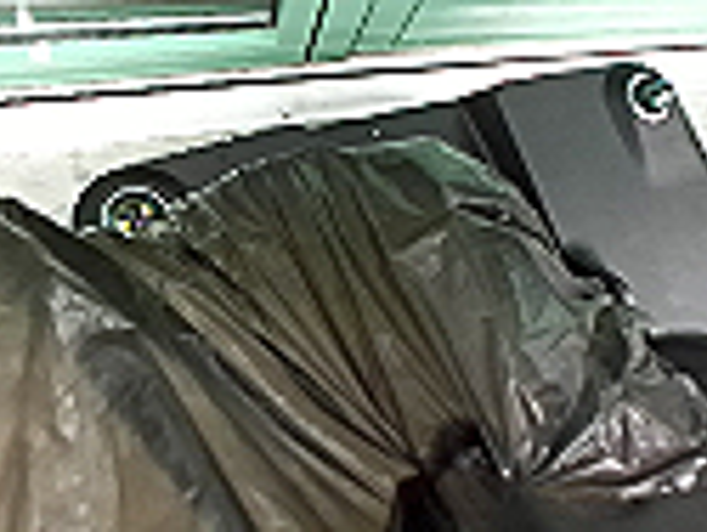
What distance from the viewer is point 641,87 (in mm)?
584

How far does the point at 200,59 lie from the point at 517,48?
0.53 metres

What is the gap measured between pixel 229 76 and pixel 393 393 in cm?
73.3

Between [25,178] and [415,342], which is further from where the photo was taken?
[25,178]

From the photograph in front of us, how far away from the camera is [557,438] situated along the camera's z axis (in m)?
0.14

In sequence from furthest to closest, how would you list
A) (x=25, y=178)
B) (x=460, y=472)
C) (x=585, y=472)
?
(x=25, y=178) → (x=585, y=472) → (x=460, y=472)

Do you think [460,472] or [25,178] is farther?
[25,178]

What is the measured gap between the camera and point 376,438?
0.13 metres

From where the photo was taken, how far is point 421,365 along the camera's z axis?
0.429 ft

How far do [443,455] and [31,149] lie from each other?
29.73 inches

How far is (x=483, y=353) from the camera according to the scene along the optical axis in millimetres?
141

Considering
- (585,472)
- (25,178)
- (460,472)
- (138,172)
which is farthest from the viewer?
(25,178)

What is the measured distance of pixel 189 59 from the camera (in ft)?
2.35

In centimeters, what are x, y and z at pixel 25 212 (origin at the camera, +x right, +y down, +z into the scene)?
(-9.5, -1.6, 15.0)

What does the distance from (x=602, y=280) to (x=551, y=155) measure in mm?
145

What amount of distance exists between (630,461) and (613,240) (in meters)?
0.46

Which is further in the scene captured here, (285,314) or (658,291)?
(658,291)

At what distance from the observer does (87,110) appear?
712 mm

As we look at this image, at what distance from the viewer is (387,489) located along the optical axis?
0.398 ft

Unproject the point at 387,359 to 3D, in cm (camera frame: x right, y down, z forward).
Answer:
(1.0, 2.6, 14.4)

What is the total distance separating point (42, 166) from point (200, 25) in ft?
0.94

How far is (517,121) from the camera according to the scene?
0.55 m

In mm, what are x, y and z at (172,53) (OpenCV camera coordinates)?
(-245, -288, 699)
